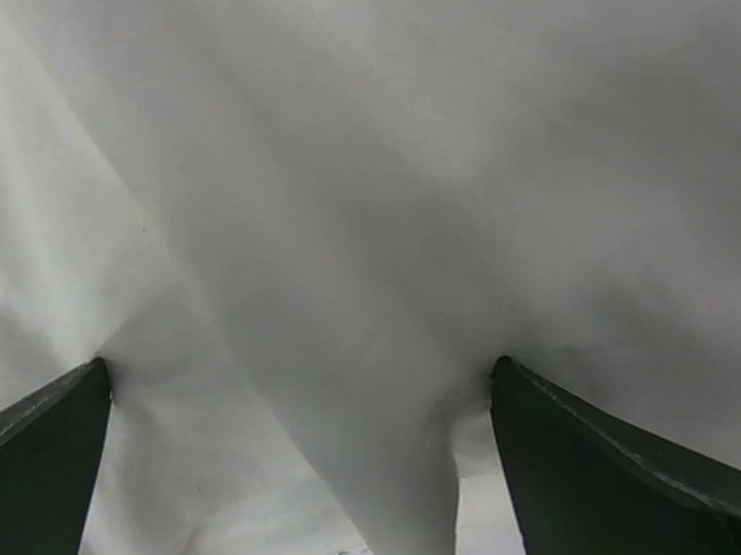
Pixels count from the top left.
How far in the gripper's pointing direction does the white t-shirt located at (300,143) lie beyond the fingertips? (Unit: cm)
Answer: 2.3 cm
